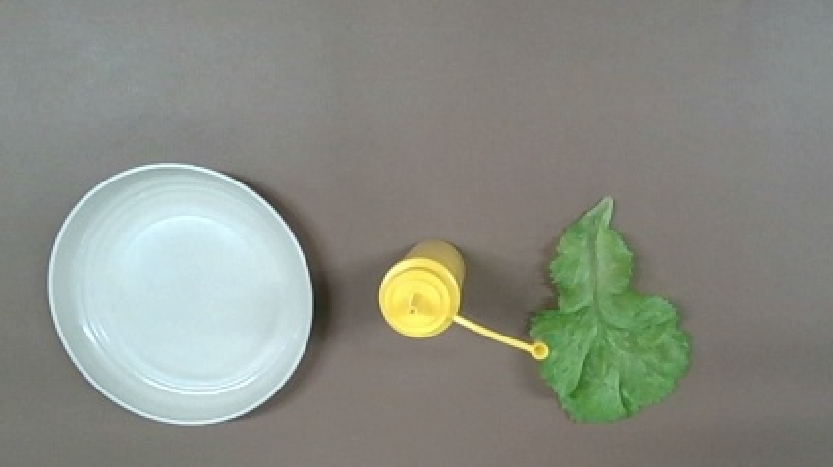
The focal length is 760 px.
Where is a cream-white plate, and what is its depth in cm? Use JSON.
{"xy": [181, 295], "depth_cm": 58.3}
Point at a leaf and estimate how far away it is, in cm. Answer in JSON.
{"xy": [617, 340], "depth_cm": 57.6}
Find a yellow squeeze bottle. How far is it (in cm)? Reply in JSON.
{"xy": [421, 287], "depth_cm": 42.3}
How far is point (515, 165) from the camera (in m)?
0.568
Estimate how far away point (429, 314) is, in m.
0.425
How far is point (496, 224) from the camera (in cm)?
57.7
